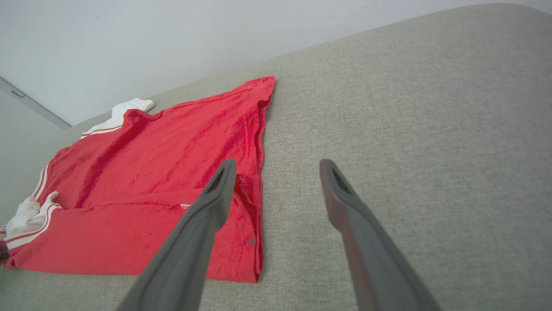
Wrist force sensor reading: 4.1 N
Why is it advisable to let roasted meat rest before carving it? Resting helps the meat retain its juices when it is carved.
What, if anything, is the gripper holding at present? Nothing
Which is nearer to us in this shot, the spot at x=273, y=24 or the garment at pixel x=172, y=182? The garment at pixel x=172, y=182.
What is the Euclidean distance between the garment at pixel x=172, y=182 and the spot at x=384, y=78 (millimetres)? Around 267 millimeters.
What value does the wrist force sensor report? 4.1 N
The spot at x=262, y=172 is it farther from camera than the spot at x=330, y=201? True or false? True.
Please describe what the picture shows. A red garment with white trim lies spread on a grey textured surface beside a pale wall, with two dark gripper fingers in the foreground.
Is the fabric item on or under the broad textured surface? On
